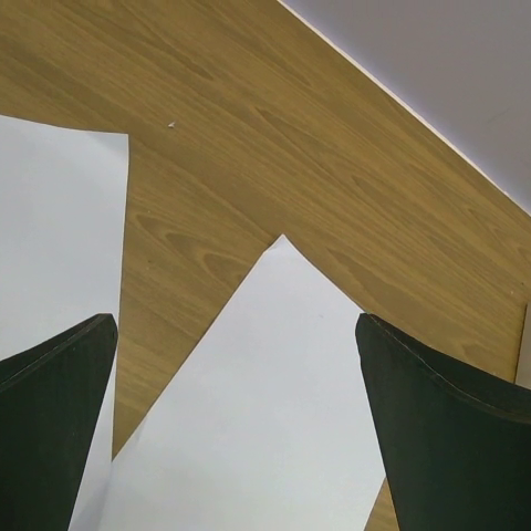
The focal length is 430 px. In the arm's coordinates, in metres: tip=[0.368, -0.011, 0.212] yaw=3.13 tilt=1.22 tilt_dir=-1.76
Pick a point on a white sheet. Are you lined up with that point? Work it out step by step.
White sheet: pixel (258, 441)
Going straight down, the gripper lands at: (129, 370)
Error right in the picture ≈ 0.105 m
Error up in the picture ≈ -0.053 m
Picture right, in the arm's axes = (cos(yaw), sin(yaw)) = (cos(3.13), sin(3.13)) = (-1.000, 0.012)
Picture up, in the arm's axes = (-sin(yaw), cos(yaw)) = (-0.012, -1.000)
Move = error right × picture right + error up × picture up = 0.105 × (-1.000, 0.012) + (-0.053) × (-0.012, -1.000) = (-0.104, 0.054) m
Goal = tip + move = (0.368, -0.011) + (-0.104, 0.054) = (0.264, 0.043) m
Length of the move = √((-0.104)² + 0.054²) = 0.117 m
Lined up (within 0.02 m)? 0.117 ≥ 0.02, so no
